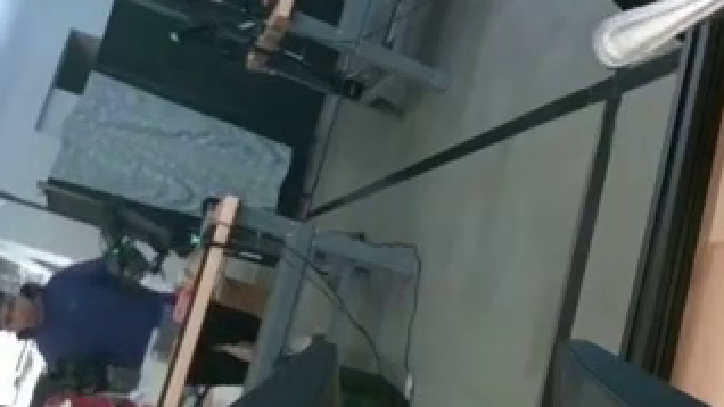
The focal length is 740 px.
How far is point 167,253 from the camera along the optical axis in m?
3.300

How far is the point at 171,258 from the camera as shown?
329.2 centimetres

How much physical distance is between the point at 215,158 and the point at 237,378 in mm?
1251

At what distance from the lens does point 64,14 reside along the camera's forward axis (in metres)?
3.712

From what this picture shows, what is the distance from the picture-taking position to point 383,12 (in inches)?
148.21

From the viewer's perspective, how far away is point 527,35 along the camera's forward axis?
291.4 cm

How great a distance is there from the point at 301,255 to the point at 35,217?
55.24 inches

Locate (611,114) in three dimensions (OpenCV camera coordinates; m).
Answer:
(0.736, -0.260, 2.169)

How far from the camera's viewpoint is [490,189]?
2.760 metres

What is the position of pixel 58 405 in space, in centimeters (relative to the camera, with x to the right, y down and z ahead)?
(-127.1, 85.0, 307.6)

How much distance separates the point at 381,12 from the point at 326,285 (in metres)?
1.387

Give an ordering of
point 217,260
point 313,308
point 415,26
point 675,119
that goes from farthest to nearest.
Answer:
point 415,26, point 313,308, point 217,260, point 675,119

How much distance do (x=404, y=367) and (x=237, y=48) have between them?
1.848 m

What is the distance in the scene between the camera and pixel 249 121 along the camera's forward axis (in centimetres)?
393.9

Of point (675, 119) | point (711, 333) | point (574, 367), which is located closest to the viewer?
point (574, 367)

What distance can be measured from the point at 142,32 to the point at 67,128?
0.604 m

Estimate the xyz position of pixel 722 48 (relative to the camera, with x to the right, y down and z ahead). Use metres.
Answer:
(0.201, -0.086, 0.407)

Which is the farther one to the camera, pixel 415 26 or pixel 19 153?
pixel 415 26

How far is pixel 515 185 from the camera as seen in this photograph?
2592mm

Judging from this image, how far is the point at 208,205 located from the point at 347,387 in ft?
3.175

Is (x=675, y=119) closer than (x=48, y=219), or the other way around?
(x=675, y=119)

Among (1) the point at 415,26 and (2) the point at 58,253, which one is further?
(1) the point at 415,26

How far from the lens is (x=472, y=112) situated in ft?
10.464
